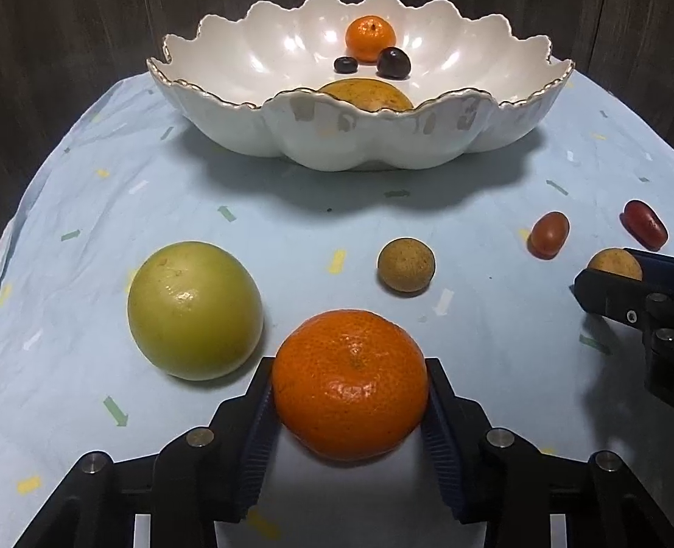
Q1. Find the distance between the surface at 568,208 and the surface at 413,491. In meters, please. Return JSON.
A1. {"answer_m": 0.172}

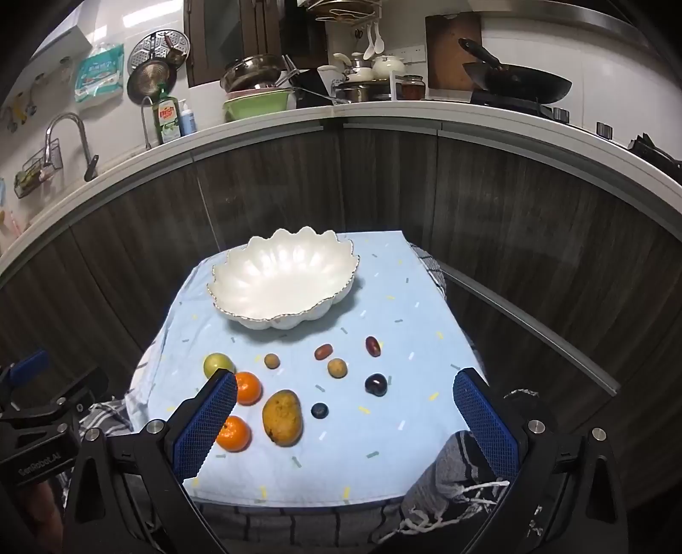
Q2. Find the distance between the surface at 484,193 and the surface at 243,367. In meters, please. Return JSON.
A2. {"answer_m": 0.537}

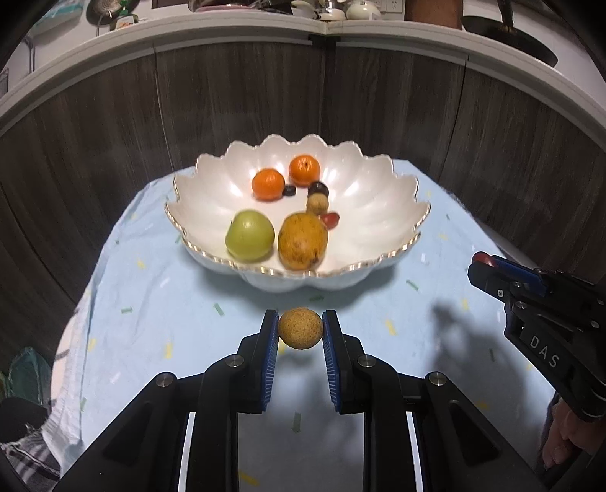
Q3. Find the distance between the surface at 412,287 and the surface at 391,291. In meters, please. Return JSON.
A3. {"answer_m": 0.026}

